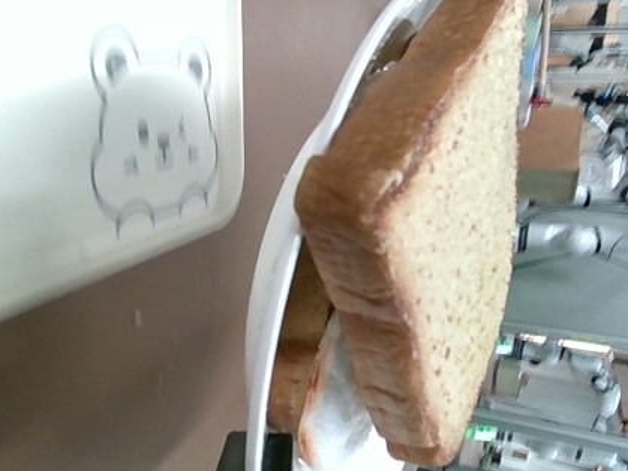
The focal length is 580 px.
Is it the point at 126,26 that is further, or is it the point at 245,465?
the point at 126,26

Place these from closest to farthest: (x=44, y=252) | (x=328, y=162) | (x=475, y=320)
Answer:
(x=328, y=162) → (x=475, y=320) → (x=44, y=252)

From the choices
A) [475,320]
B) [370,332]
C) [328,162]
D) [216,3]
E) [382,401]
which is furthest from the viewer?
[216,3]

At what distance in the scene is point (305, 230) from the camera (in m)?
0.119

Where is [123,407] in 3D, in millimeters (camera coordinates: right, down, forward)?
(-101, 91, 303)

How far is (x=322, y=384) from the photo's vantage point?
6.70 inches

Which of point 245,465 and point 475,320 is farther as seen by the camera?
point 475,320

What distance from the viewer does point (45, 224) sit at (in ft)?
0.789

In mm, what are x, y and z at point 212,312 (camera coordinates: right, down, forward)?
(-68, 51, 383)

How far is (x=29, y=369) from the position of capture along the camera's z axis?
24.2 cm

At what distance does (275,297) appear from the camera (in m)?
0.134

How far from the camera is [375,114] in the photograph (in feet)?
0.422

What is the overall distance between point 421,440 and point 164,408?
0.212m

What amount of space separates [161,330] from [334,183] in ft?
0.798

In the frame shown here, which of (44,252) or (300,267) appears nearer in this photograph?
(300,267)

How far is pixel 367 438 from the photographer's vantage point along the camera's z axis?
0.216 metres

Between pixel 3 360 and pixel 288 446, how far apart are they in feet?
0.467

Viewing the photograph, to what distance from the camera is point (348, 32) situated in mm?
579

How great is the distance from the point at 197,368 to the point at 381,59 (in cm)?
27.1

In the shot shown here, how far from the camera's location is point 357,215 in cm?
11.1

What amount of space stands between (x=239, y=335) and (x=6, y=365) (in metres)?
0.204

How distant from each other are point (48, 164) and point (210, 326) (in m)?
0.174

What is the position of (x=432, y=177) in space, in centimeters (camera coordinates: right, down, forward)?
(2.6, -1.3, 13.1)
